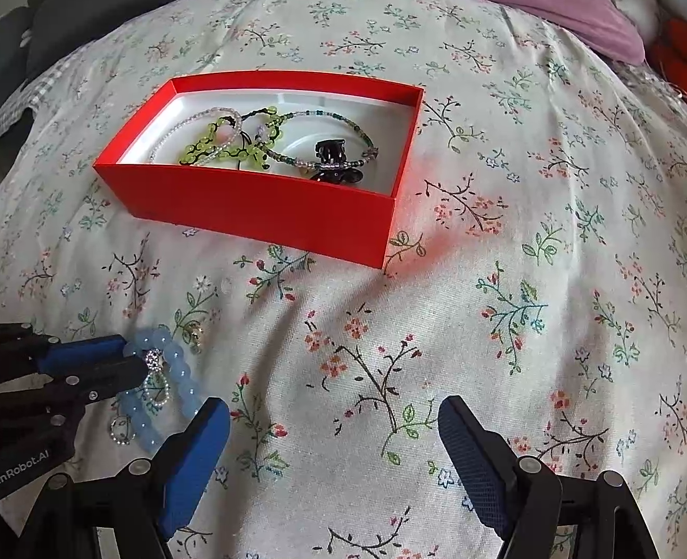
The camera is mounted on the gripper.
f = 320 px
Query: I'm trying to tell which is farther from the camera, point 314,523 or the bed at pixel 567,263.
Result: the bed at pixel 567,263
Query: how far past point 476,329 is point 88,277, depth-wise
Measure in inches.
Result: ~0.9 inches
Query: Depth estimate for point 310,296, please. Measure in inches.
Result: ~6.3 inches
